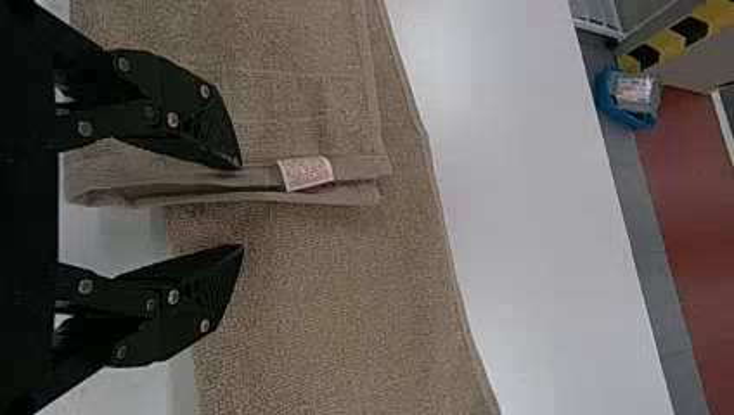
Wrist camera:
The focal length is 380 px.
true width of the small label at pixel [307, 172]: 0.6in
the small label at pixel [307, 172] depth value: 8.7in
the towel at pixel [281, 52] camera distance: 9.3in
